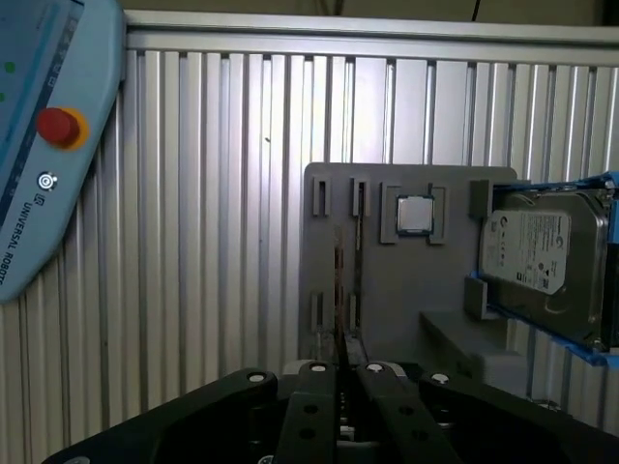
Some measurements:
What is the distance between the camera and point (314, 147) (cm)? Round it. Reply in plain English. The camera's distance to point (314, 147) comes out to 37 cm.
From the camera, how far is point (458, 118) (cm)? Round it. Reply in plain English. The distance from the camera to point (458, 118) is 37 cm.
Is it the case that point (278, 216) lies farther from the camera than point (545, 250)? Yes.
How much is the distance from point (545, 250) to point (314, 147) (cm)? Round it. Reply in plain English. The distance from point (545, 250) to point (314, 147) is 21 cm.
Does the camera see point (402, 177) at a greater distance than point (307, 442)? Yes.
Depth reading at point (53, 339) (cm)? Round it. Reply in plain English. From where the picture was taken, point (53, 339) is about 38 cm away.
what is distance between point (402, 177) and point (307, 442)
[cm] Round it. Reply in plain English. The 3D distance between point (402, 177) and point (307, 442) comes to 32 cm.
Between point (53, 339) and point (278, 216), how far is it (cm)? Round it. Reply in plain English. The segment joining point (278, 216) and point (53, 339) has a length of 26 cm.
